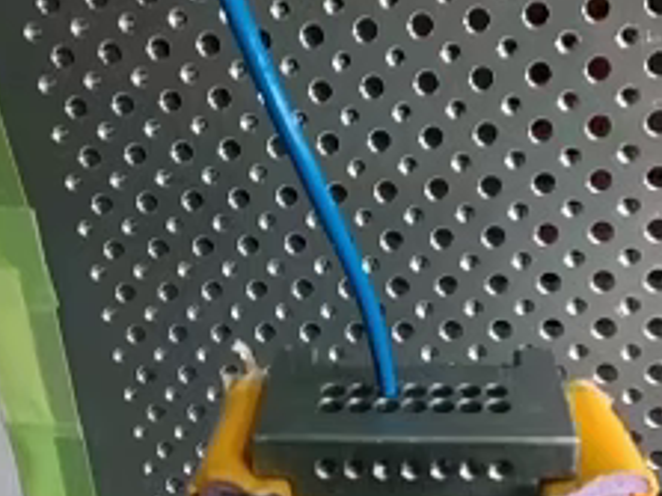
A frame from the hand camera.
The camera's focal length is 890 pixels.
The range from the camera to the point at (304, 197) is 35.0 centimetres.
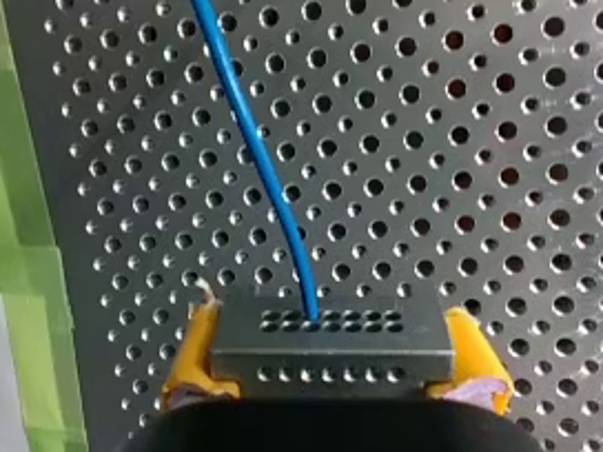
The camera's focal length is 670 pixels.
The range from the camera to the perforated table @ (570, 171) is 28.5 centimetres.
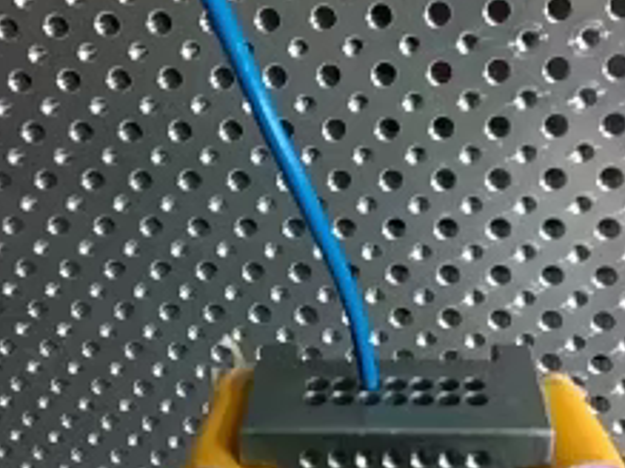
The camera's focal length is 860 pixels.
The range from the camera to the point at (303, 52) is 31.5 centimetres.
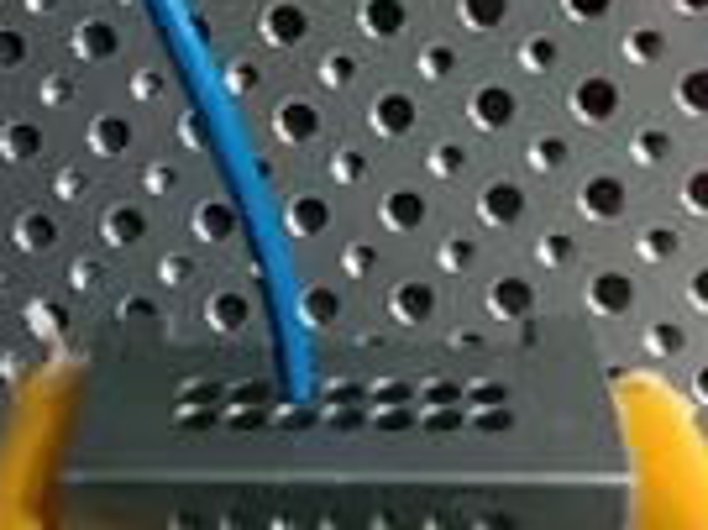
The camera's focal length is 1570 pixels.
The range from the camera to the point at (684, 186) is 31.0 centimetres.
